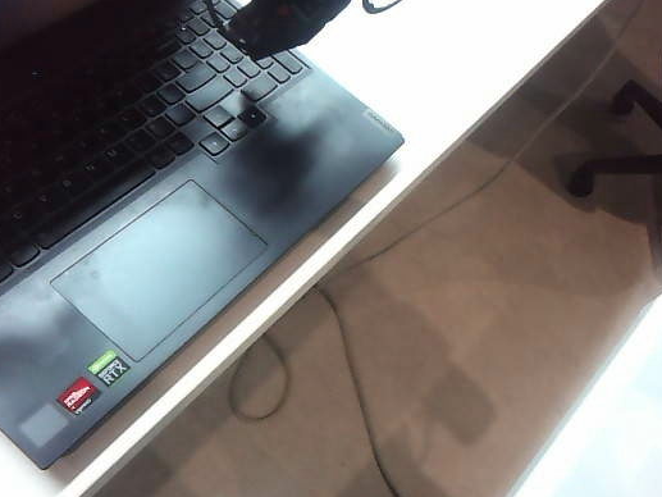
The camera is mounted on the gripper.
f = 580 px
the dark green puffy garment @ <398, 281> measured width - Not in frame.
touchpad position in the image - <159, 267>
